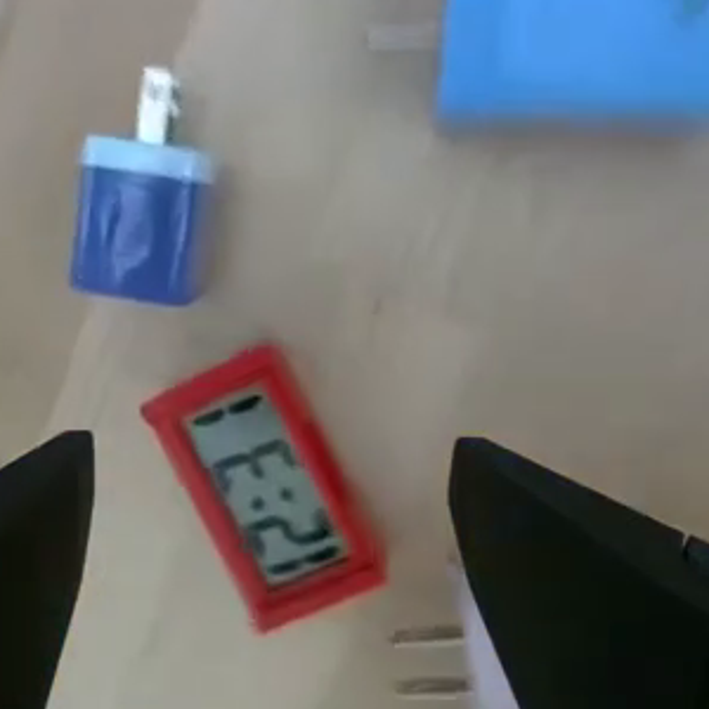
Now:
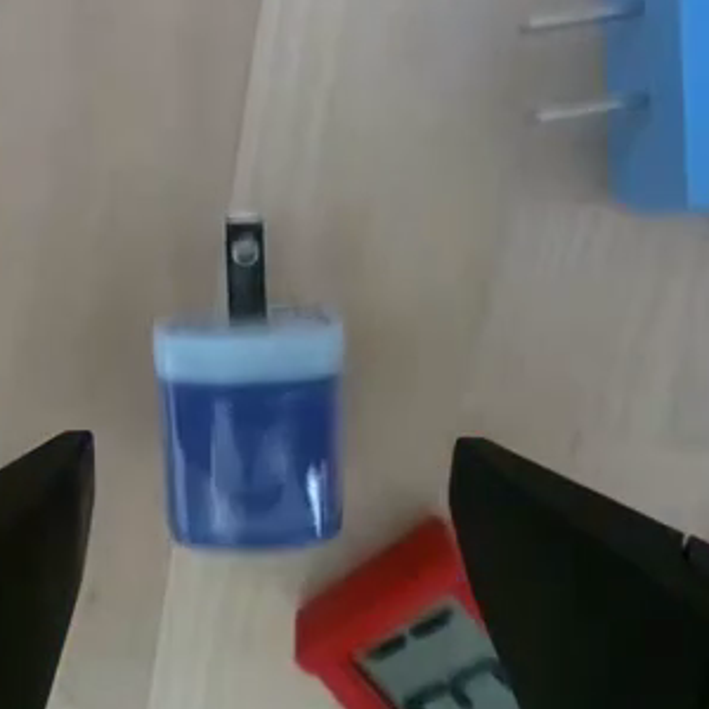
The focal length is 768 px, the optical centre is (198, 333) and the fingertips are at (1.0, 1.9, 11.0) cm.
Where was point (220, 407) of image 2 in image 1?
[120, 188]
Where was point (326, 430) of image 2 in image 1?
[189, 223]
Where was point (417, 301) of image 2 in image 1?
[285, 173]
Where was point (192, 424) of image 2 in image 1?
[99, 195]
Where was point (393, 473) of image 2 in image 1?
[248, 302]
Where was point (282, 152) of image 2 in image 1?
[210, 53]
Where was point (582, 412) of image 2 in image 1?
[387, 277]
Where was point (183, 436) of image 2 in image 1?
[91, 203]
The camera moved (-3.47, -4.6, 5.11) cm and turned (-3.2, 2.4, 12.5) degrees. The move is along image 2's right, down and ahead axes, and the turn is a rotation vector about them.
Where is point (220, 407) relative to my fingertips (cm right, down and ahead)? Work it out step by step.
In image 1: (120, 188)
Lens distortion: small
Corrected for the turn = (120, 188) rotated by (3.2, -2.4, -12.5) degrees = (52, 167)
Disparity in y = 167 − 407 = -240 px
Pixels from centre = 167 − 333 = -166 px
Depth = (focal length × move down − pixels from centre × move ahead) ÷ disparity = (768 × (-4.6) − (-166) × 5.11) ÷ (-240) = (-3532.8 − (-848.26)) ÷ (-240) = -2684.54 ÷ (-240) = 11.2 cm
Right of the camera = (x − centre x) × depth ÷ focal length = (220 − 198) × 11.2 ÷ 768 = 0.3 cm
Down from the camera = (y − centre y) × depth ÷ focal length = (407 − 333) × 11.2 ÷ 768 = 1.1 cm
Offset = (right, down, depth) − fingertips = (0.3, 1.1, 11.2) − (1.0, 1.9, 11.0) = (-0.7, -0.8, 0.2) cm
Would closing now pinch that exact spot? maybe
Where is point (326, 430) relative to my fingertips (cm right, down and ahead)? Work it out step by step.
In image 1: (189, 223)
Lens distortion: small
Corrected for the turn = (189, 223) rotated by (3.2, -2.4, -12.5) degrees = (128, 187)
Disparity in y = 187 − 430 = -243 px
Pixels from centre = 187 − 333 = -146 px
Depth = (focal length × move down − pixels from centre × move ahead) ÷ disparity = (768 × (-4.6) − (-146) × 5.11) ÷ (-243) = (-3532.8 − (-746.06)) ÷ (-243) = -2786.74 ÷ (-243) = 11.5 cm
Right of the camera = (x − centre x) × depth ÷ focal length = (326 − 198) × 11.5 ÷ 768 = 1.9 cm
Down from the camera = (y − centre y) × depth ÷ focal length = (430 − 333) × 11.5 ÷ 768 = 1.5 cm
Offset = (right, down, depth) − fingertips = (1.9, 1.5, 11.5) − (1.0, 1.9, 11.0) = (0.9, -0.4, 0.5) cm
Would closing now pinch that exact spot? maybe
